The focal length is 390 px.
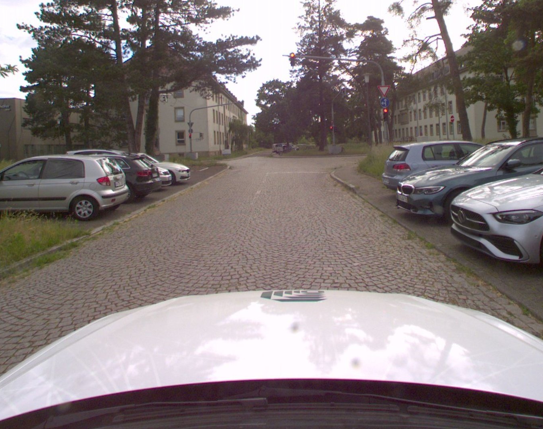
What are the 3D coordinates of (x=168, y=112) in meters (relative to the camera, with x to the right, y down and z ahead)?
(-15.19, -14.90, 56.67)

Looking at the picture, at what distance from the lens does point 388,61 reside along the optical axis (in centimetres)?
4378

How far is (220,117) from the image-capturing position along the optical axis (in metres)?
68.0

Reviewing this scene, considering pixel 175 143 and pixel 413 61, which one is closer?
pixel 413 61

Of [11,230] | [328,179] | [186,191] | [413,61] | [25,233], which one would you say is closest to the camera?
[25,233]

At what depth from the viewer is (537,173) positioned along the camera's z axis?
575 cm

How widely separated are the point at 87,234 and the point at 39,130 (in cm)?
4876

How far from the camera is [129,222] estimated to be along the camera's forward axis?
30.6 feet

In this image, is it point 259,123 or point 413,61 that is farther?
point 259,123

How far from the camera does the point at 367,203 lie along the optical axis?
9.95 meters

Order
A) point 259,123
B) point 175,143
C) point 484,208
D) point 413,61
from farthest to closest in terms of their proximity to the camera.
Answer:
point 259,123 → point 175,143 → point 413,61 → point 484,208

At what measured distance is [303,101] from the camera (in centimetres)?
5208

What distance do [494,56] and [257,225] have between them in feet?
115

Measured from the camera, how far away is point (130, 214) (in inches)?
404

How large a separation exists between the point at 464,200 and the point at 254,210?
5.17 metres

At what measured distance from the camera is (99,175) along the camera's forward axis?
9.18 metres

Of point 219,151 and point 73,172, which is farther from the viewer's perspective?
point 219,151

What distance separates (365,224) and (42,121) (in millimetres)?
53474

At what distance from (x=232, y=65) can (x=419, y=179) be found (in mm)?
23927

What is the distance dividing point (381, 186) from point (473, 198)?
287 inches

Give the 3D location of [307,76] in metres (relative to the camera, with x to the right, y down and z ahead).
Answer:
(4.62, -17.31, 47.65)

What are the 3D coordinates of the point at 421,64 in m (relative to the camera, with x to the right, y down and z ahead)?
(11.53, -11.28, 27.95)

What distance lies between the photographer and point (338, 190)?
1313cm
